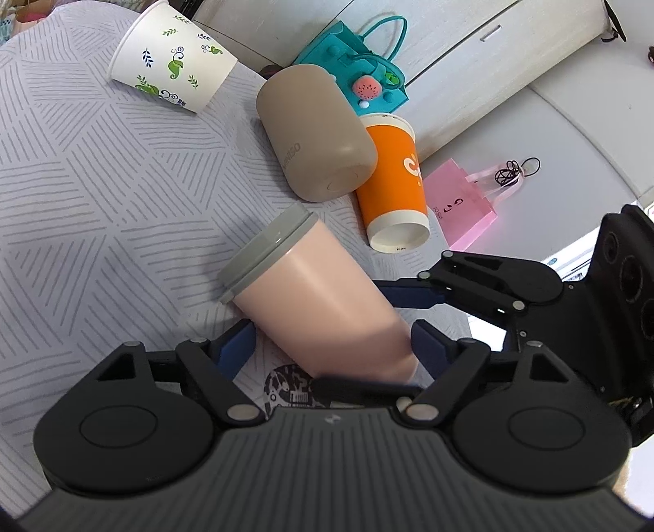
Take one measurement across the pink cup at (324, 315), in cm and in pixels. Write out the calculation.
True size ≈ 5.4 cm
Opposite edges: (285, 351), (367, 276)
Apparent size = sqrt((367 - 285)^2 + (351 - 276)^2) = 111 px
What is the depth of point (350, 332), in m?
0.135
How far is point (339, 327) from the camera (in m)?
0.133
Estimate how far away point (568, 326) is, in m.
0.127
